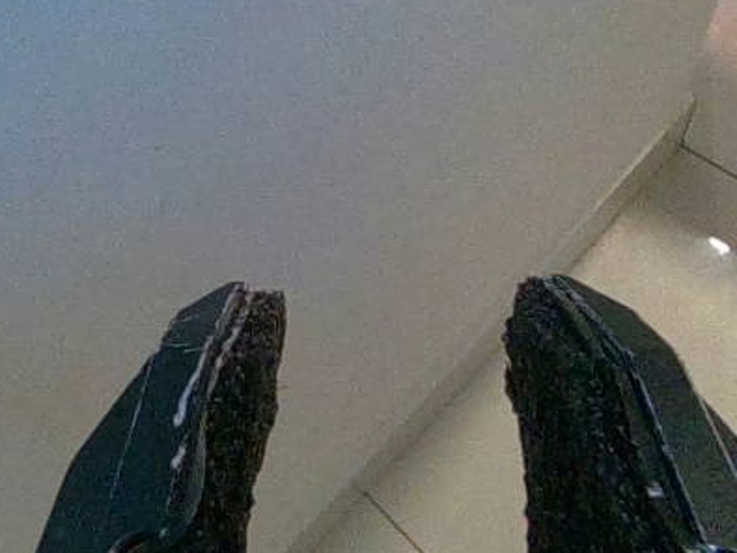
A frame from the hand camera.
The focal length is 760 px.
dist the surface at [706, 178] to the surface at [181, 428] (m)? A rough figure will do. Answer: 0.97 m
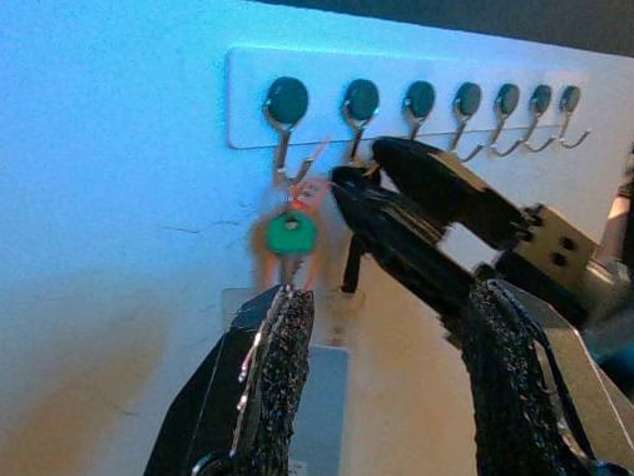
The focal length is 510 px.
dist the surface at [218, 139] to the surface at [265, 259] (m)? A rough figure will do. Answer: 0.06 m
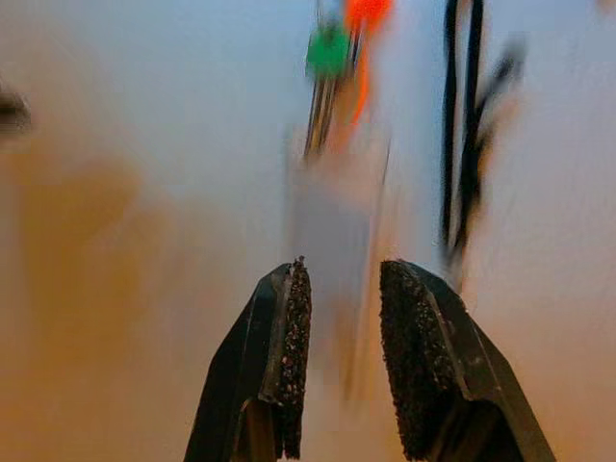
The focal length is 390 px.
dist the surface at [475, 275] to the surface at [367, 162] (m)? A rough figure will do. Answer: 0.07 m
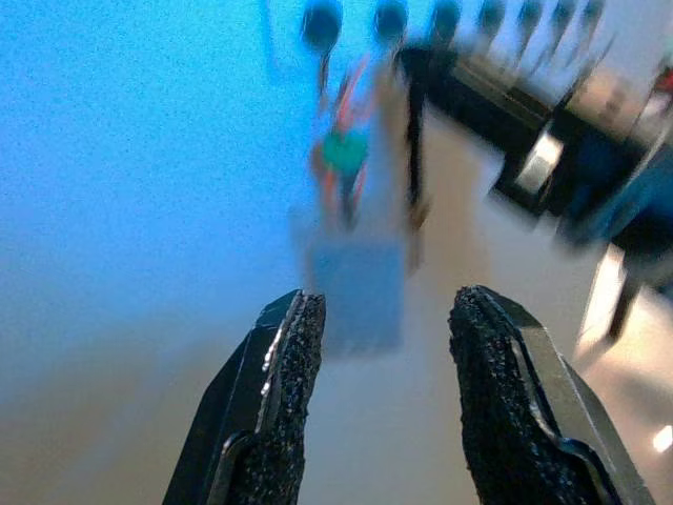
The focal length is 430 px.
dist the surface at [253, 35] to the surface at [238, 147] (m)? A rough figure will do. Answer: 0.05 m
